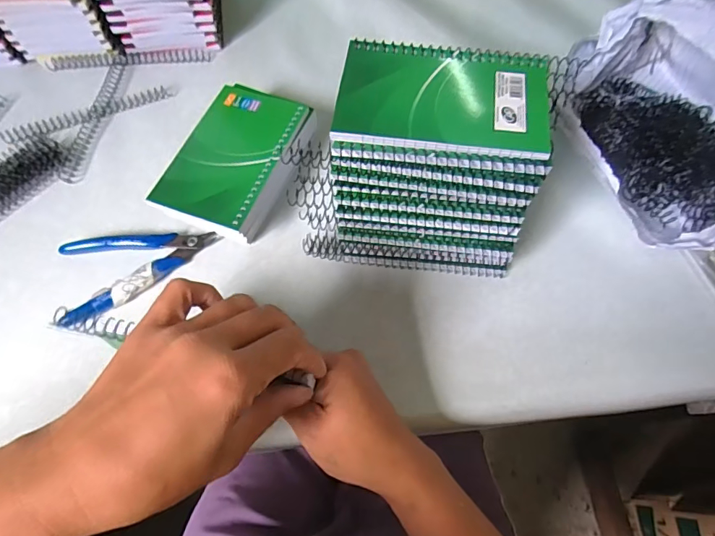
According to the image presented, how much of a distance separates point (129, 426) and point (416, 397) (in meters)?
0.195

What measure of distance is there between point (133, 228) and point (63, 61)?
221 millimetres

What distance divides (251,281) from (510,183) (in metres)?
0.213

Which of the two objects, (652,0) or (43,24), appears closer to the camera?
(652,0)

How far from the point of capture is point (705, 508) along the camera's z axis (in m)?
0.663

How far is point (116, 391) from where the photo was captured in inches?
7.91

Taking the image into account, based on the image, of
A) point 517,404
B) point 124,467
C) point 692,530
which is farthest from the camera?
point 692,530

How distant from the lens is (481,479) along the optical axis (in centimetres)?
47.0

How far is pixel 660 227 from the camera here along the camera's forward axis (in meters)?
0.363

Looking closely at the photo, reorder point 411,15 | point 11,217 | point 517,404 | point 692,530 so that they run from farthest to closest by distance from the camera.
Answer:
point 692,530 > point 411,15 > point 11,217 > point 517,404

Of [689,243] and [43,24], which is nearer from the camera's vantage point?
[689,243]

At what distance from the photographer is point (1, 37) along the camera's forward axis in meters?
0.454

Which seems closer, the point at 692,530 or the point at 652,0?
the point at 652,0

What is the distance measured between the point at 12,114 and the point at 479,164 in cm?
45.2

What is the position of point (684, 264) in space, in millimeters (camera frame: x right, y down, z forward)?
(270, -3, 358)

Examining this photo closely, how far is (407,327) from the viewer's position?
13.74 inches

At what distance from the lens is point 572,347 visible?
33.2cm

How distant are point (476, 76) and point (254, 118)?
195 mm

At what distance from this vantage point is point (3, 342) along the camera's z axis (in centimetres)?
35.4

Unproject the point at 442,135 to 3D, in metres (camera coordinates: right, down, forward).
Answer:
(0.051, -0.079, 0.266)

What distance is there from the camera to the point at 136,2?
431 mm

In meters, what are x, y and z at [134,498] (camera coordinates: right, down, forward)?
(-0.088, 0.092, 0.184)

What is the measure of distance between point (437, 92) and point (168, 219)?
251mm
